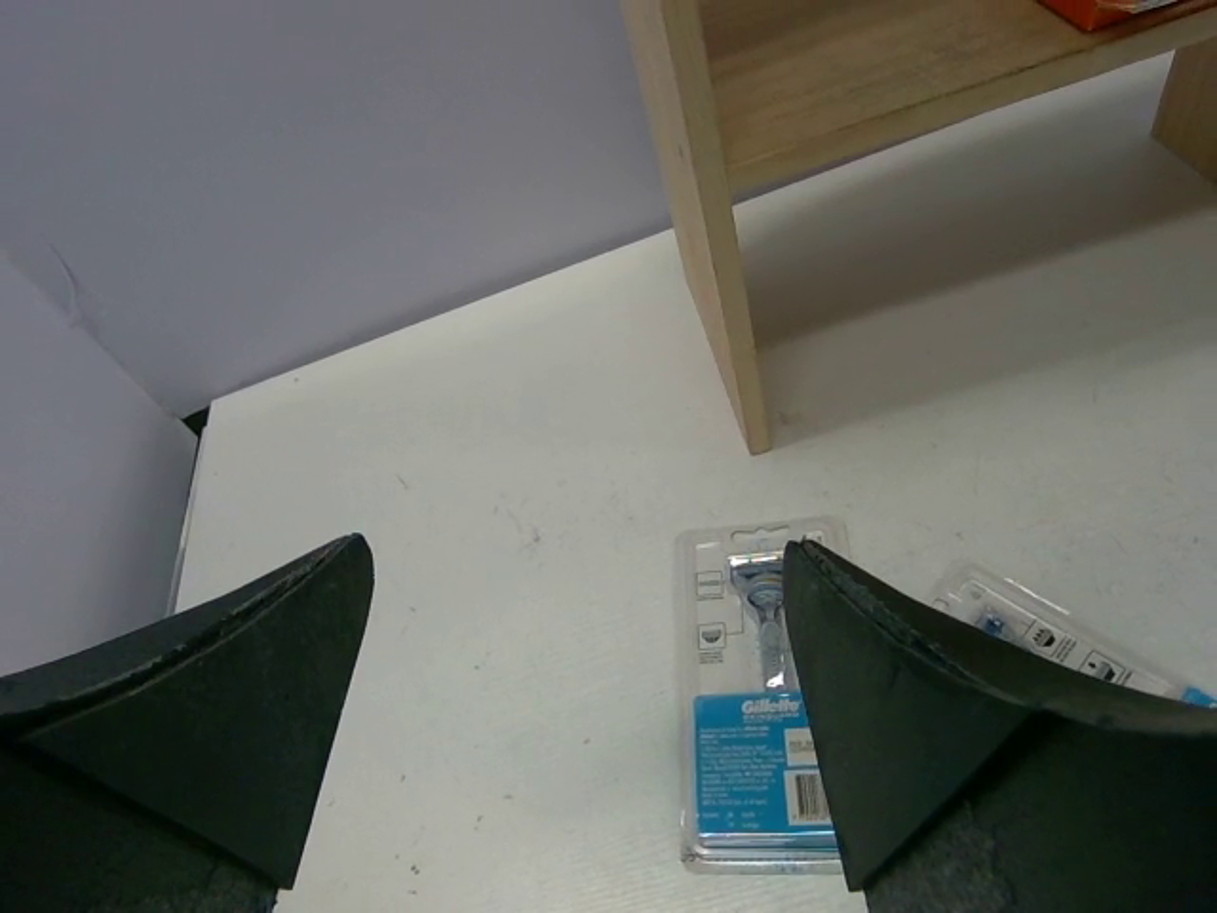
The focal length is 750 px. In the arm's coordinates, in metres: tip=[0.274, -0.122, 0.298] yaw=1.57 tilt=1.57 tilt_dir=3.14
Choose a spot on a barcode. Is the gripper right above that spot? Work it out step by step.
Barcode: at (805, 788)
Spot straight below the gripper: (744, 859)
Offset right in the image ≈ 0.034 m
Offset up in the image ≈ 0.026 m
Image right, in the arm's axes = (cos(yaw), sin(yaw)) = (cos(1.57), sin(1.57)) = (0.001, 1.000)
Image up, in the arm's axes = (-sin(yaw), cos(yaw)) = (-1.000, 0.001)
Move = offset right * image right + offset up * image up = 0.034 * (0.001, 1.000) + 0.026 * (-1.000, 0.001) = (-0.026, 0.034) m
Target = tip + move = (0.274, -0.122) + (-0.026, 0.034) = (0.248, -0.088) m
Length of the move = sqrt((-0.026)^2 + 0.034^2) = 0.043 m
Lined up (within 0.02 m)? 0.043 >= 0.02, so no
